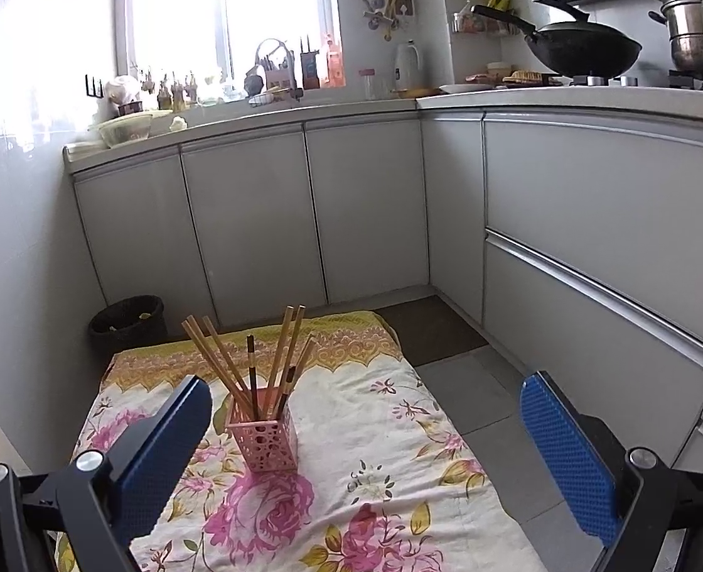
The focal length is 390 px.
<question>dist the wok at pixel (575, 44) to the holder at pixel (265, 444) in m?</question>
<answer>1.04</answer>
<question>How far does the camera sit from the holder at pixel (265, 444) in m?</question>
<answer>0.47</answer>
<question>Tell me if the spot at pixel (385, 57) is nearer to the camera than 2.5m.</question>
<answer>Yes.</answer>
<question>How far does the camera sit from the wok at pixel (575, 44) in m?</question>
<answer>0.68</answer>
<question>What's the range from the camera to the spot at pixel (447, 221) in m?</question>
<answer>1.23</answer>
<question>Which is closer: the spot at pixel (400, 563), the spot at pixel (162, 288)?</question>
<answer>spot at pixel (400, 563)</answer>
<question>please estimate depth for the spot at pixel (348, 99)
Answer in m.</question>
<answer>1.64</answer>
<question>Would you say the spot at pixel (111, 63) is behind the spot at pixel (90, 506), depth-wise, from the camera's view?</question>
<answer>Yes.</answer>
